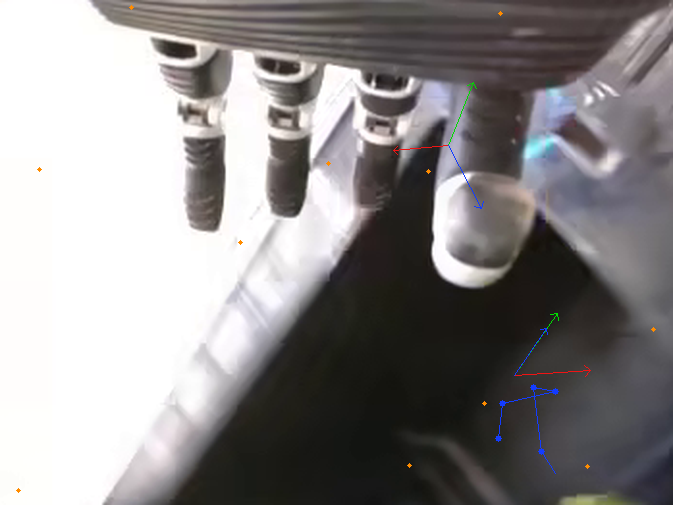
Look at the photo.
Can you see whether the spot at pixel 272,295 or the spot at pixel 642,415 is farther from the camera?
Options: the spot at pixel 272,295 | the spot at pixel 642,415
the spot at pixel 642,415
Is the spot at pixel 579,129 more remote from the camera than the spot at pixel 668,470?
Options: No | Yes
No
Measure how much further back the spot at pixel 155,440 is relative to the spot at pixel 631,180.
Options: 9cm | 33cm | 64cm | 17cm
17cm
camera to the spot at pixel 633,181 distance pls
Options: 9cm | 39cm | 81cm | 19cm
19cm
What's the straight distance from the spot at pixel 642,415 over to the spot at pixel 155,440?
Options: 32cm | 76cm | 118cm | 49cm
32cm
